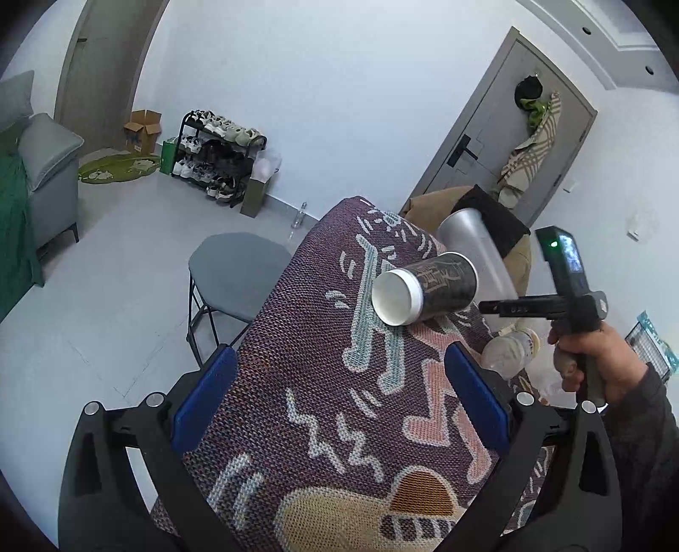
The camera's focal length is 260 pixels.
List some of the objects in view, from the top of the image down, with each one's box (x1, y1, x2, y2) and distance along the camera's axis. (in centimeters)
1. cardboard box: [123, 110, 162, 155]; 147.4 cm
2. black shoe rack: [171, 113, 267, 208]; 150.3 cm
3. shoe: [204, 116, 223, 132]; 136.6 cm
4. shoe: [224, 124, 245, 142]; 138.5 cm
5. shoe: [236, 128, 261, 147]; 139.4 cm
6. shoe: [188, 137, 203, 154]; 146.3 cm
7. shoe: [180, 161, 196, 178]; 155.9 cm
8. shoe: [198, 168, 217, 185]; 158.1 cm
9. gray stool: [186, 233, 292, 366]; 71.2 cm
10. black paper cup: [372, 252, 478, 326]; 28.6 cm
11. clear plastic bottle: [480, 328, 540, 380]; 28.0 cm

